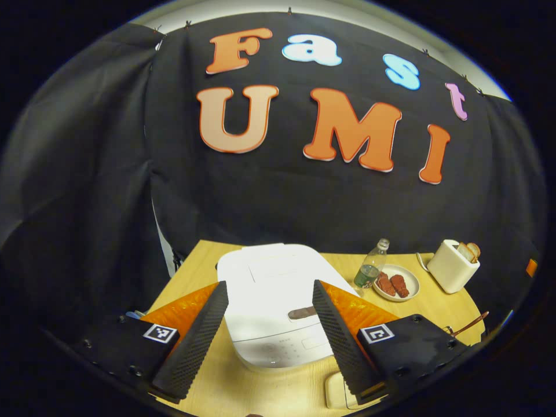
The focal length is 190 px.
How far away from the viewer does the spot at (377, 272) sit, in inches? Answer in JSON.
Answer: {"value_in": 16.3}
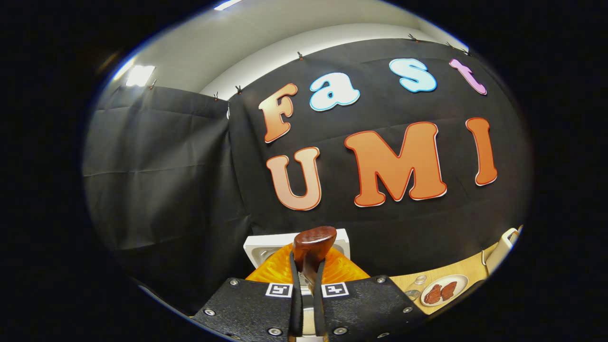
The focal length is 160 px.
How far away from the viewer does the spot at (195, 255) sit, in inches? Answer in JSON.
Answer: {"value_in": 20.2}
